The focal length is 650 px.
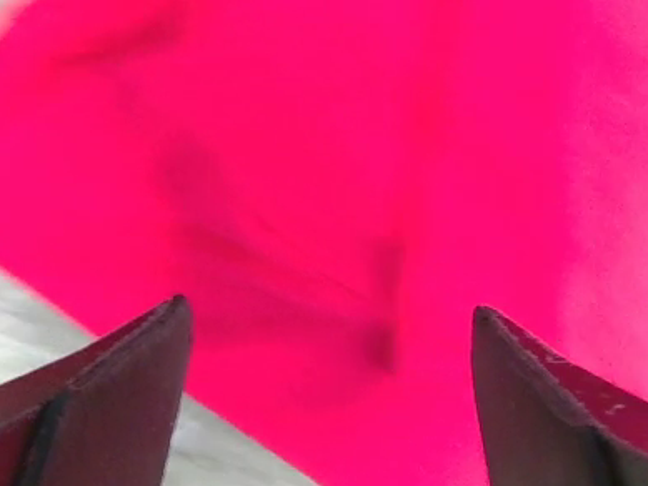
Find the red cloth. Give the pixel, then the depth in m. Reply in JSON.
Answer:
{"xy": [523, 137], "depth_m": 0.216}

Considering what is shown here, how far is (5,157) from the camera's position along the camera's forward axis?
0.601 feet

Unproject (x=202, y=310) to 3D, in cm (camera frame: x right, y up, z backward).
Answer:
(-3.9, -2.2, -21.2)

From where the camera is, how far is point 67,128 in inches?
7.26

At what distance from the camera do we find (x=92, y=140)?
18.7cm

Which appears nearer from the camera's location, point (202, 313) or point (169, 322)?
point (169, 322)

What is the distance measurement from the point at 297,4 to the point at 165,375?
11.2cm

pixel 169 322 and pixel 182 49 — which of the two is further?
pixel 182 49

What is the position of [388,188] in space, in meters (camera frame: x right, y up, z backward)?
(0.021, 0.018, -0.212)

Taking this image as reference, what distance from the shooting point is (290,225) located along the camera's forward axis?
0.687 ft

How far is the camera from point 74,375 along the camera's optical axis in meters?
0.100

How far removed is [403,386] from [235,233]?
8.7cm

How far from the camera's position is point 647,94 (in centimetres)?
21.8

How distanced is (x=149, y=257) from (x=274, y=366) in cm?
5.7

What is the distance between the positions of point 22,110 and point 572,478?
0.165 meters

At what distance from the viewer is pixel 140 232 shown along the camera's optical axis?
0.652ft

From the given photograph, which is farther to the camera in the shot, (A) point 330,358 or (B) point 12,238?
(A) point 330,358

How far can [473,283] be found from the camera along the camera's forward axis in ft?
0.760
